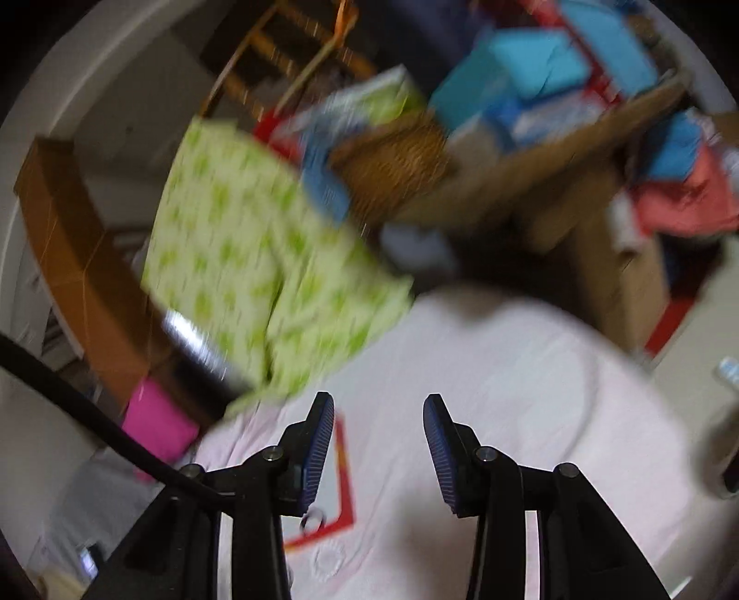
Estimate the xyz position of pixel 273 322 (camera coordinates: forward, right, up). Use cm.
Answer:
(105.0, -38.9, 0.7)

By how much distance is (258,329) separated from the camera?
1.052 m

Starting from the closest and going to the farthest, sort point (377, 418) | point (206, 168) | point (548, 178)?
point (548, 178), point (377, 418), point (206, 168)

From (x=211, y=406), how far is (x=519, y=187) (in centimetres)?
145.5

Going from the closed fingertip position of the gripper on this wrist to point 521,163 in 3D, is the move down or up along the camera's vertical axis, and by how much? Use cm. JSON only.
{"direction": "up", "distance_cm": 27.1}

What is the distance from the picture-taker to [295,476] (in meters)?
0.069

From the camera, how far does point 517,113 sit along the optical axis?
332mm

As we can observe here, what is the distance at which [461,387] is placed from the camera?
423 mm

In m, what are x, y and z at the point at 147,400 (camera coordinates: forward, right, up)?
(0.868, -0.945, -0.315)

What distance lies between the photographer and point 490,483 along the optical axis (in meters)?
0.061

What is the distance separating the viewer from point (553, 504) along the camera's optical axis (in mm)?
53

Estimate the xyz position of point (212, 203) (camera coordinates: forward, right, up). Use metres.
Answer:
(0.947, -0.662, 0.498)

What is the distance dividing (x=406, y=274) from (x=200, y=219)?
35.90 inches

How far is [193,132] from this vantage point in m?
0.874

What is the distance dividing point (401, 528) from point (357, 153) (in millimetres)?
751

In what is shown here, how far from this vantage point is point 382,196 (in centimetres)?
66.7

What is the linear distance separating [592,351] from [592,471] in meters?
0.177

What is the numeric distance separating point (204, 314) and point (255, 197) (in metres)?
0.528

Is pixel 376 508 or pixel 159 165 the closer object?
pixel 376 508

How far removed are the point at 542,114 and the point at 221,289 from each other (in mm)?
1171

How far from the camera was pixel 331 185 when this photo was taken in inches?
26.40

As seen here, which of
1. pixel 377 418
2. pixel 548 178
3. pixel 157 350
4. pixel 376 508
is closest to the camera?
pixel 376 508

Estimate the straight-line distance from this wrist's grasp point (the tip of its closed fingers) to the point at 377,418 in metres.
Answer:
0.390

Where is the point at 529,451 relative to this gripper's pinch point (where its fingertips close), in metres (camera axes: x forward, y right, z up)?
(0.133, 0.173, -0.107)

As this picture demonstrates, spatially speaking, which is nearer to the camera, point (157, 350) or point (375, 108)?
point (375, 108)

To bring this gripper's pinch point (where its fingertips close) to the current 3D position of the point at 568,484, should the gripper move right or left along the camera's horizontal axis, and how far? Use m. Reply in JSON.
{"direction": "right", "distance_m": 0.053}
